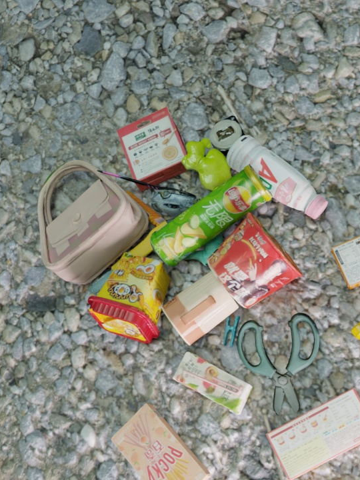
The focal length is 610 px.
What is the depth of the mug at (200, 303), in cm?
101.7
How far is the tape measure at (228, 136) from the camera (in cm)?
115.9
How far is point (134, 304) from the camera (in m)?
1.002
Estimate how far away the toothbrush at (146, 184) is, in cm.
114.0
